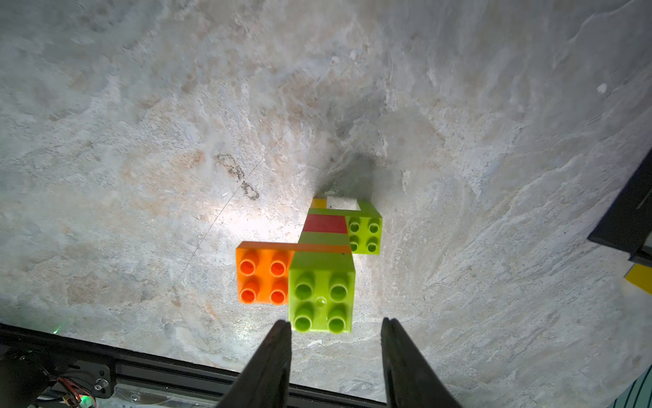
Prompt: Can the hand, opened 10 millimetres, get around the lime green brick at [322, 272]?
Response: No.

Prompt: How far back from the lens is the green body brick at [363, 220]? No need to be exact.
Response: It's 203 millimetres away.

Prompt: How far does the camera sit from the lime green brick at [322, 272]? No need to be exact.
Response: The lime green brick at [322, 272] sits about 121 millimetres away.

